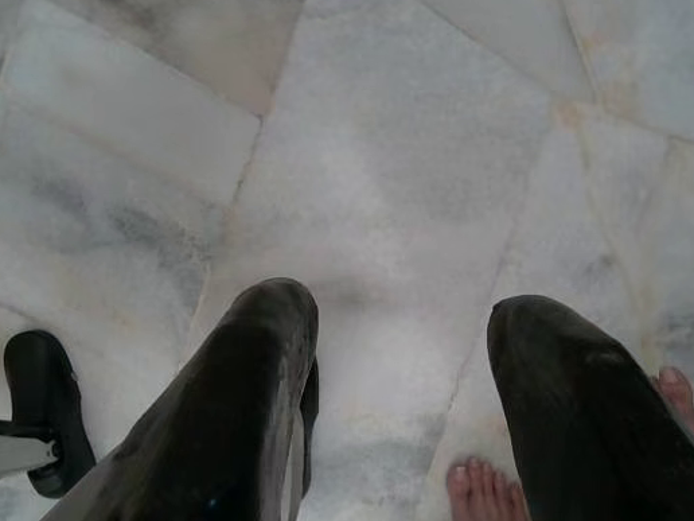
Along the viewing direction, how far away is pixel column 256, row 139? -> Depth: 64.7cm.
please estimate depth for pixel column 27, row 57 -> Pixel column 27, row 57 sits about 64.8cm away.
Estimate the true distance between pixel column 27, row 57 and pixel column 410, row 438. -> Estimated: 64.7cm.
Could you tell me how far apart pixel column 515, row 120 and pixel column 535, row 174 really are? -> Close to 7.0cm.
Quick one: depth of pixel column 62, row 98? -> Estimated at 64.7cm.
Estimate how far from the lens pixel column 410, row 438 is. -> 64.2cm, roughly.
